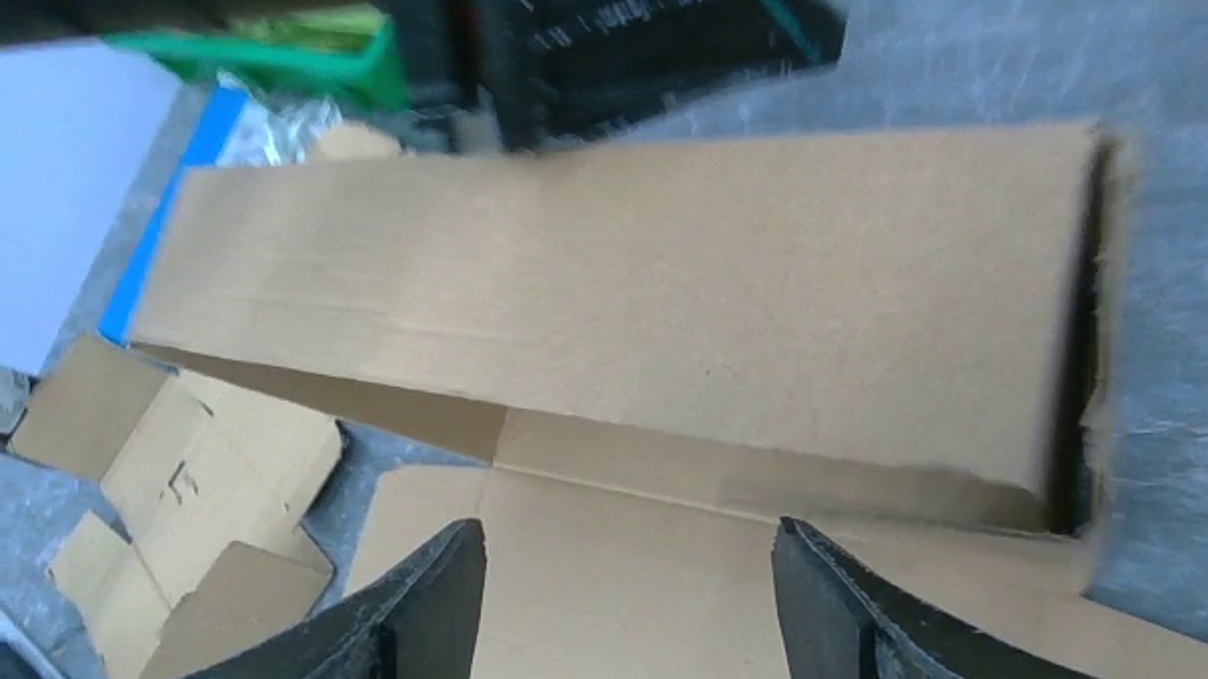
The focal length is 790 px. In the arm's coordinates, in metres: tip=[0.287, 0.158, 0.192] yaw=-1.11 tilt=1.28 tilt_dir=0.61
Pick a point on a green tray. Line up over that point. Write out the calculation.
Green tray: pixel (367, 79)
Where the gripper would land: (834, 635)
Error right in the picture: about -0.216 m
Error up in the picture: about 0.316 m
Picture right, in the arm's axes = (cos(yaw), sin(yaw)) = (cos(-1.11), sin(-1.11)) = (0.445, -0.896)
Picture up, in the arm's axes = (-sin(yaw), cos(yaw)) = (0.896, 0.445)
Move = error right * picture right + error up * picture up = -0.216 * (0.445, -0.896) + 0.316 * (0.896, 0.445) = (0.187, 0.334) m
Goal = tip + move = (0.287, 0.158) + (0.187, 0.334) = (0.474, 0.492) m
Distance to move = sqrt(0.187^2 + 0.334^2) = 0.383 m
Lined up already (within 0.02 m)? 0.383 >= 0.02, so no
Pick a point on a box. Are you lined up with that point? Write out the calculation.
Box: pixel (688, 345)
Where the gripper would land: (834, 635)
Error right in the picture: about 0.019 m (as if seen from straight overhead; perspective puts the point's pixel left of the landing spot)
Error up in the picture: about 0.032 m
Picture right, in the arm's axes = (cos(yaw), sin(yaw)) = (cos(-1.11), sin(-1.11)) = (0.445, -0.896)
Picture up, in the arm's axes = (-sin(yaw), cos(yaw)) = (0.896, 0.445)
Move = error right * picture right + error up * picture up = 0.019 * (0.445, -0.896) + 0.032 * (0.896, 0.445) = (0.037, -0.003) m
Goal = tip + move = (0.287, 0.158) + (0.037, -0.003) = (0.324, 0.155) m
Distance to move = sqrt(0.037^2 + (-0.003)^2) = 0.037 m
Lined up (within 0.02 m)? 0.037 >= 0.02, so no
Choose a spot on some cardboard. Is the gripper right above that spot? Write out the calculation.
Cardboard: pixel (211, 469)
Where the gripper would land: (834, 635)
Error right in the picture: about -0.382 m
Error up in the picture: about 0.128 m
Picture right, in the arm's axes = (cos(yaw), sin(yaw)) = (cos(-1.11), sin(-1.11)) = (0.445, -0.896)
Picture up, in the arm's axes = (-sin(yaw), cos(yaw)) = (0.896, 0.445)
Move = error right * picture right + error up * picture up = -0.382 * (0.445, -0.896) + 0.128 * (0.896, 0.445) = (-0.055, 0.399) m
Goal = tip + move = (0.287, 0.158) + (-0.055, 0.399) = (0.232, 0.557) m
Distance to move = sqrt((-0.055)^2 + 0.399^2) = 0.403 m
Lined up (within 0.02 m)? 0.403 >= 0.02, so no
